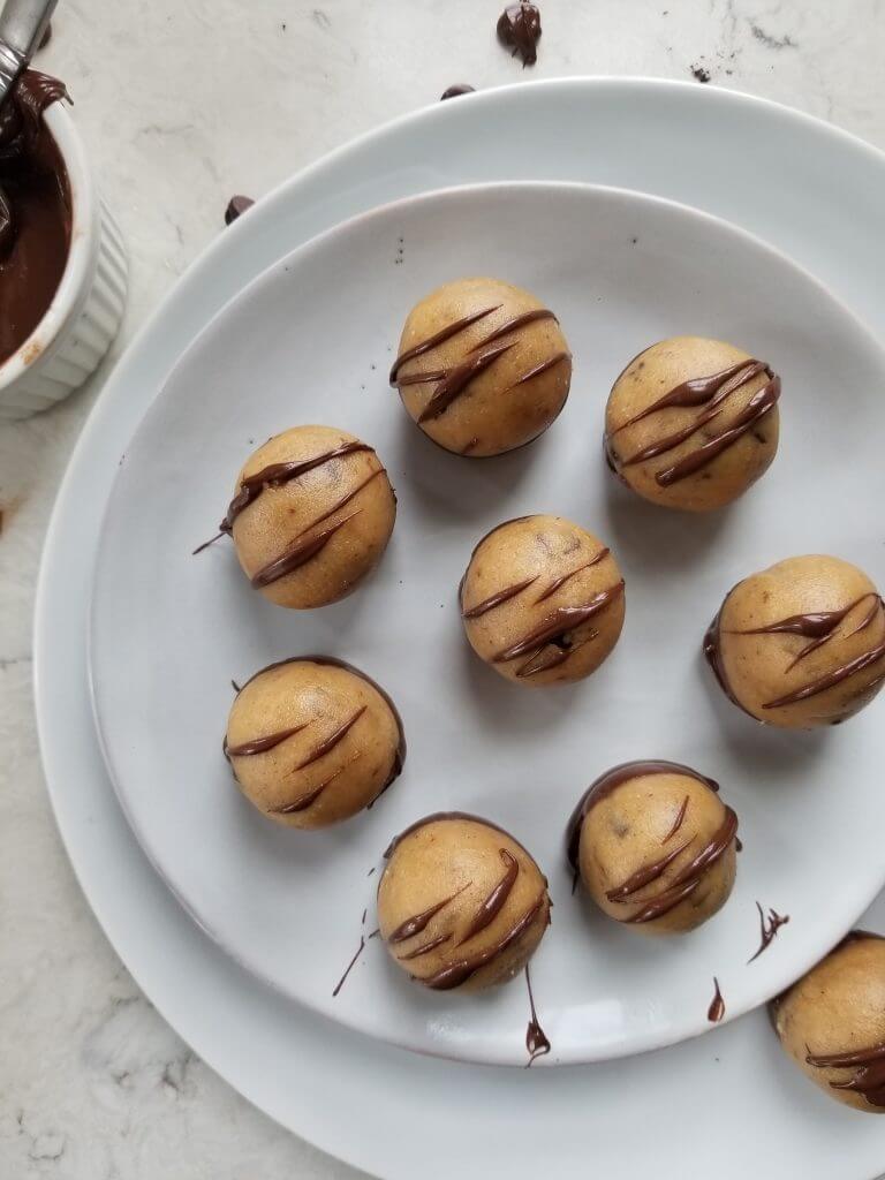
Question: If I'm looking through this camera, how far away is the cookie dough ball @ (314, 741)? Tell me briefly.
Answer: The distance between the lens and the cookie dough ball @ (314, 741) is 25.5 centimeters.

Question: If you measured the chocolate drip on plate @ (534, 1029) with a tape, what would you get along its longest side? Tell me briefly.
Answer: The object referred to as the chocolate drip on plate @ (534, 1029) is roughly 2.2 centimeters long.

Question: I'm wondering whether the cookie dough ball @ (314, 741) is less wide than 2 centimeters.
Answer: No.

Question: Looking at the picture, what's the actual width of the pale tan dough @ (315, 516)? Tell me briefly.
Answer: The real-world width of the pale tan dough @ (315, 516) is close to 3.8 centimeters.

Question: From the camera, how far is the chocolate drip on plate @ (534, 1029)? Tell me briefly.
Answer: The camera is separated from the chocolate drip on plate @ (534, 1029) by 27.3 centimeters.

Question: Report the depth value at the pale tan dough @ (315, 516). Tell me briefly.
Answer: The distance between the lens and the pale tan dough @ (315, 516) is 25.5 centimeters.

